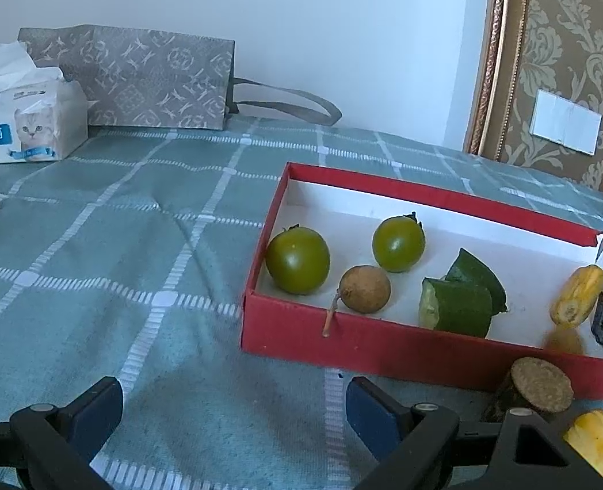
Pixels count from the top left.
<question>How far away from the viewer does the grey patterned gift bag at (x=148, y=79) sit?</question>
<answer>I'd say 480 mm.</answer>
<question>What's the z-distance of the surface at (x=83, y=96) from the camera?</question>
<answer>Roughly 429 mm.</answer>
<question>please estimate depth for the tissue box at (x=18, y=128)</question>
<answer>That's 355 mm.</answer>
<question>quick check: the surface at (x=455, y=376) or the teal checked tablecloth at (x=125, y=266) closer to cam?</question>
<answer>The surface at (x=455, y=376), by the look of it.</answer>
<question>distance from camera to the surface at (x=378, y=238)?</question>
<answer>It's 268 mm away.</answer>
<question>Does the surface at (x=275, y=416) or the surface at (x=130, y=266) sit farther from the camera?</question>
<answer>The surface at (x=130, y=266) sits farther back.</answer>
